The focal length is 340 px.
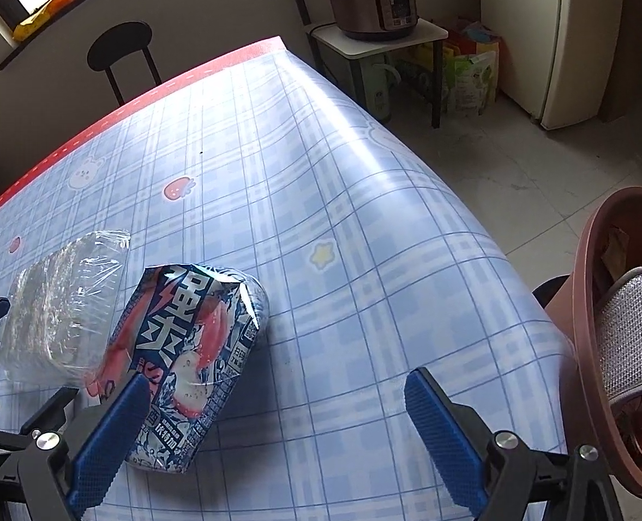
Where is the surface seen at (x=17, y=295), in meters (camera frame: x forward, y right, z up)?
(0.190, -0.245, -0.026)

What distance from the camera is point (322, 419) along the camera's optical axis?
0.144 m

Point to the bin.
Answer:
[576,315]

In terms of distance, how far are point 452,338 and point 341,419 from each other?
0.061 metres

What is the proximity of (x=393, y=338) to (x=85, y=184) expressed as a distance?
0.353 meters

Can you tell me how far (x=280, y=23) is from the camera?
1038mm

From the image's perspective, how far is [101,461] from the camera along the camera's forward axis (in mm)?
64

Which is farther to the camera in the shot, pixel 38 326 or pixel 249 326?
pixel 38 326

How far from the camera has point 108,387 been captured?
154mm

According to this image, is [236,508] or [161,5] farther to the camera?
[161,5]

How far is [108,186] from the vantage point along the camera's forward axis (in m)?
0.284

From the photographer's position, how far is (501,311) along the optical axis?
0.121 metres

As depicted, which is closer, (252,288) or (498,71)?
(252,288)

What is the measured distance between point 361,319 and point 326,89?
203mm

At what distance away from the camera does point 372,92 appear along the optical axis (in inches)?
45.49

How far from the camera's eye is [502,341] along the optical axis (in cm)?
11.5

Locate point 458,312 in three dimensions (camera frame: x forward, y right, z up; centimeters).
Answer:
(12.9, 5.7, -2.0)

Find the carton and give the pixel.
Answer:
[189,367]

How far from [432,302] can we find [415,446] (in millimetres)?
60
